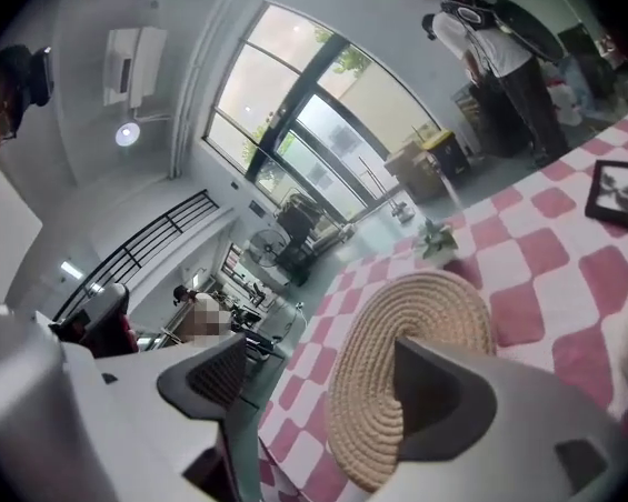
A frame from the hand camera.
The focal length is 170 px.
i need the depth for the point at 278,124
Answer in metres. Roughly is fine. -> 2.80 metres
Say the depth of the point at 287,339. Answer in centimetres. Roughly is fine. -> 220 centimetres
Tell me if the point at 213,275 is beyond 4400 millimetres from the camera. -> yes
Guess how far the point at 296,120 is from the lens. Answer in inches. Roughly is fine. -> 106 inches
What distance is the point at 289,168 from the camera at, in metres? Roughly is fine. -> 3.38 metres
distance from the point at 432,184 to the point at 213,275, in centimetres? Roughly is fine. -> 863 centimetres
